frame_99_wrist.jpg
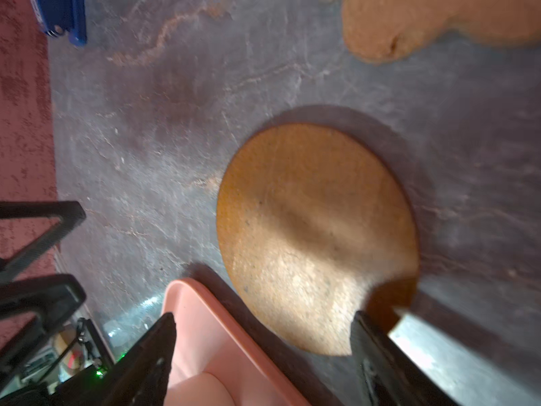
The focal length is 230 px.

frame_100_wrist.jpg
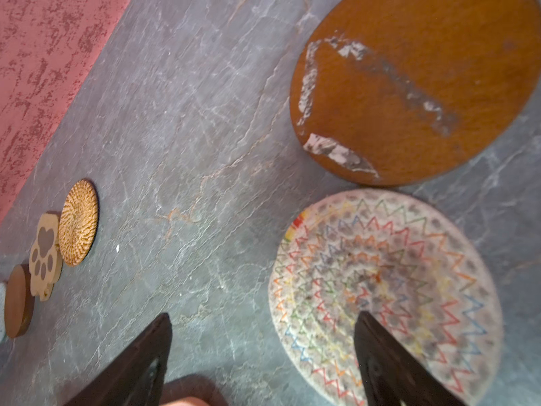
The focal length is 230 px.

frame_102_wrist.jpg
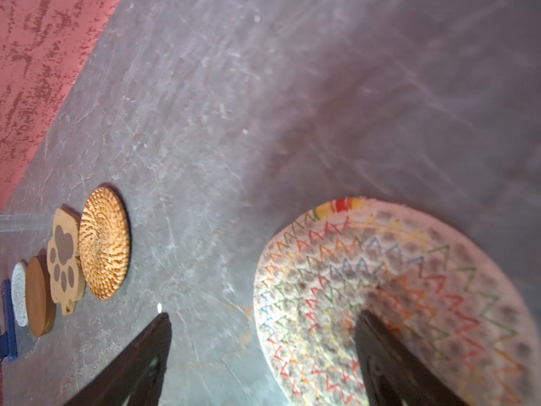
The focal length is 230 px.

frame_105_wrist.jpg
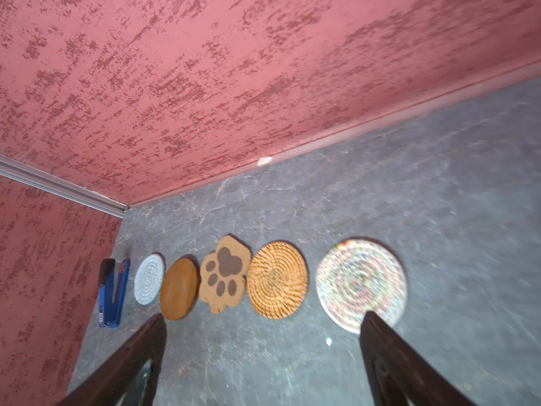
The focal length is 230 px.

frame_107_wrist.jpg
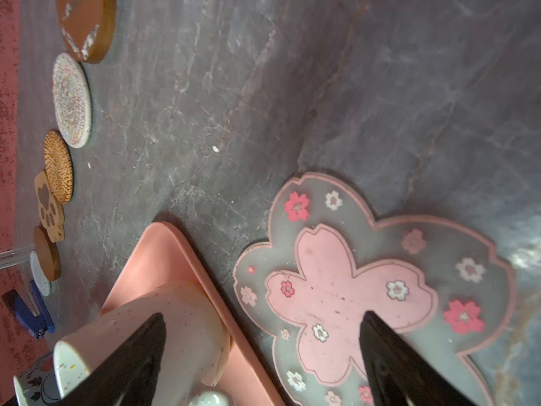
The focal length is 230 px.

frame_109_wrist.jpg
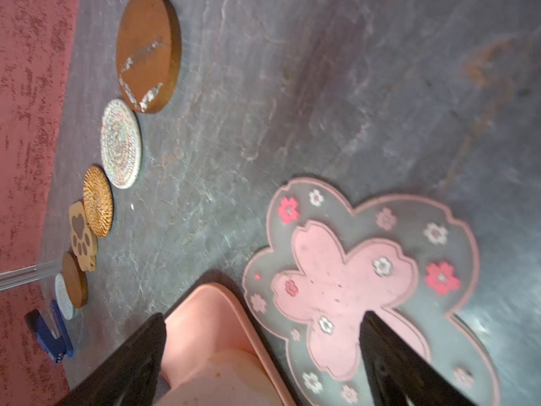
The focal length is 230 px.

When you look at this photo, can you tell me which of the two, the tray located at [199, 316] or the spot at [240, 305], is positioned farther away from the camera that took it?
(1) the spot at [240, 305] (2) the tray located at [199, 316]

(2)

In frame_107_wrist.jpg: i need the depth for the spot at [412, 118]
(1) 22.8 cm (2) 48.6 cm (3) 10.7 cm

(3)

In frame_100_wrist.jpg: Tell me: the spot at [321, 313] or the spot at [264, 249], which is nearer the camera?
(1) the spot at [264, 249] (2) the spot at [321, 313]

(2)

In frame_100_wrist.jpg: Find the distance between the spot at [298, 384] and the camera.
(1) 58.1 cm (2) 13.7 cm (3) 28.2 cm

(2)

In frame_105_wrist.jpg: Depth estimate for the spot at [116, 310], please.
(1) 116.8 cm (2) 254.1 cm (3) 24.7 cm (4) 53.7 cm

(4)

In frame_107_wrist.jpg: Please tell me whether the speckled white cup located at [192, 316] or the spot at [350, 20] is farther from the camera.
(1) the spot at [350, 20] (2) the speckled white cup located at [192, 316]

(2)

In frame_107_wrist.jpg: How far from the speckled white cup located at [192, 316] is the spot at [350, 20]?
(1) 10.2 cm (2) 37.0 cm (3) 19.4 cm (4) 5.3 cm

(3)

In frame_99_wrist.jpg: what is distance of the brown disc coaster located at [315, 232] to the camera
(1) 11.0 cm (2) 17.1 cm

(1)

